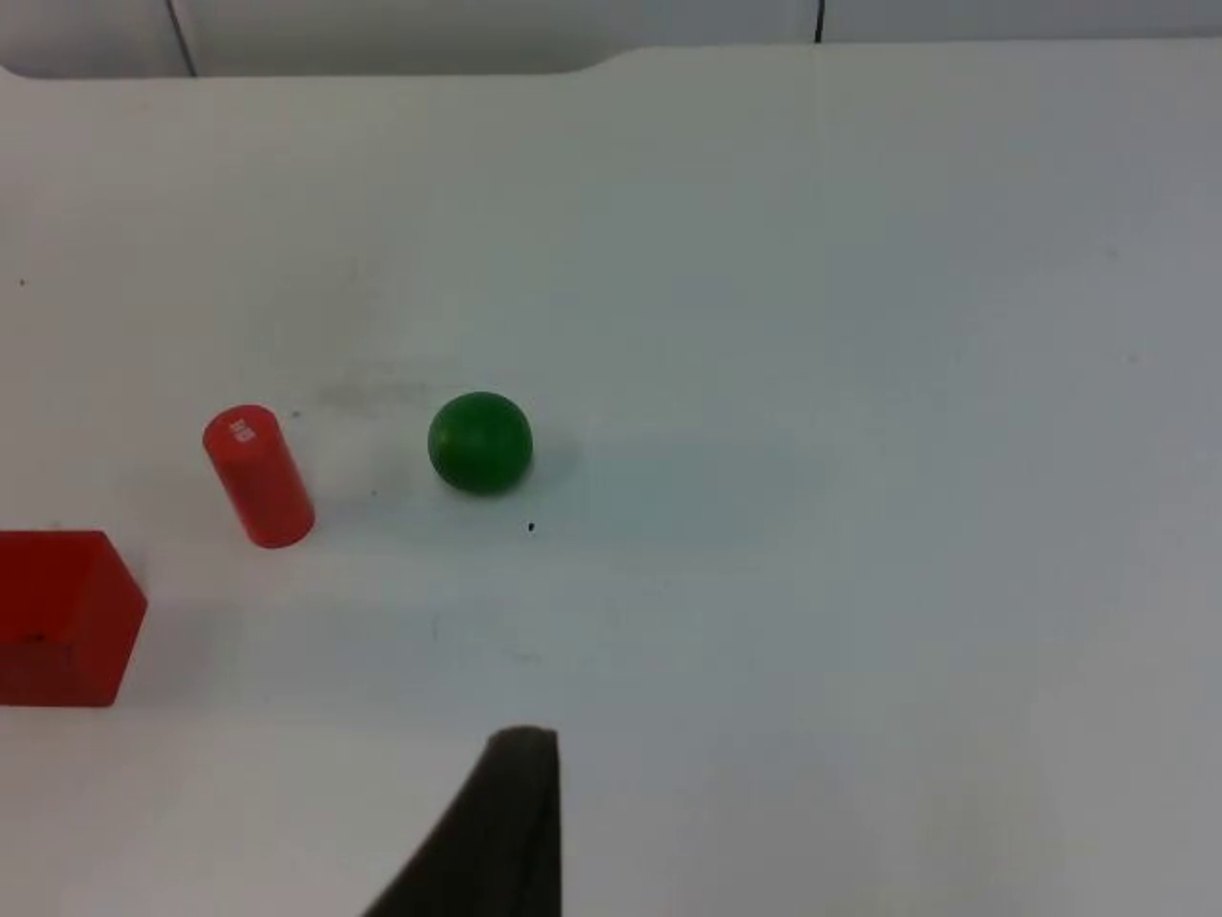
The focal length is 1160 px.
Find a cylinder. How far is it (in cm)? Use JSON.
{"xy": [258, 476], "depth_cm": 45.0}
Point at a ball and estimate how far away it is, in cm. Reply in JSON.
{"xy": [480, 440], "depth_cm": 47.4}
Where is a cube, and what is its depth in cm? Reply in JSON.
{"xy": [58, 616], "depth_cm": 40.9}
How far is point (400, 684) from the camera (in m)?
0.441
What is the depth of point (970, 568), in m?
0.465
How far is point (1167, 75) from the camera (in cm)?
68.3
